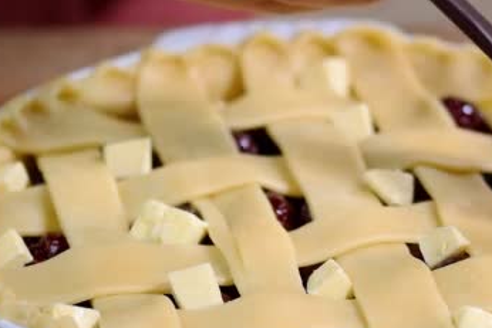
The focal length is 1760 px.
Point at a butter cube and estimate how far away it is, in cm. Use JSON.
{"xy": [167, 225], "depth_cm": 60.3}
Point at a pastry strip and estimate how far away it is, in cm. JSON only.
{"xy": [108, 270], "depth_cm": 58.4}
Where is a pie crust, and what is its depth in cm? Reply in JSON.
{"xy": [329, 192], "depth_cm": 62.8}
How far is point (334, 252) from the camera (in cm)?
59.5
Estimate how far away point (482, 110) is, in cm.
68.7
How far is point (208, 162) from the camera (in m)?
0.639
